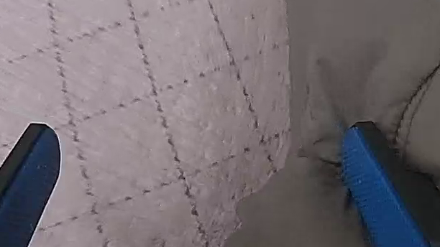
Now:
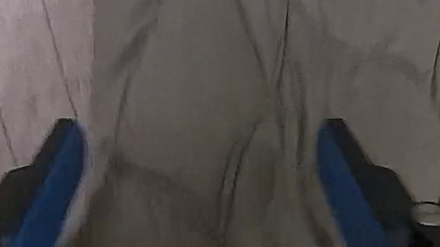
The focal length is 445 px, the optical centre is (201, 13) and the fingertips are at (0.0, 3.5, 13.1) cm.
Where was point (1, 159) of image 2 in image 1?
[185, 226]
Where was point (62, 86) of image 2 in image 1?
[258, 143]
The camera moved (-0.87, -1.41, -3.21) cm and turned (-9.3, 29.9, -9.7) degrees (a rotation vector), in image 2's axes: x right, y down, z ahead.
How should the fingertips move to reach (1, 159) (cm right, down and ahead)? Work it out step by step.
Match in image 1: (185, 226)
Lens distortion: too large to triangulate
Depth ≈ 16.4 cm
Right of the camera ≈ -8.3 cm
Down from the camera ≈ 6.0 cm
Offset = (right, down, depth) - fingertips = (-8.3, 6.0, 16.4) - (0.0, 3.5, 13.1) = (-8.3, 2.5, 3.3) cm
Between the fingers? no
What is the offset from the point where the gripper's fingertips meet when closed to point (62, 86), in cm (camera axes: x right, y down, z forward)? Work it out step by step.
Match in image 1: (258, 143)
Lens distortion: too large to triangulate
Depth ≈ 19.2 cm
Right of the camera ≈ -6.3 cm
Down from the camera ≈ 3.3 cm
Offset = (right, down, depth) - fingertips = (-6.3, 3.3, 19.2) - (0.0, 3.5, 13.1) = (-6.3, -0.2, 6.1) cm
Between the fingers? no
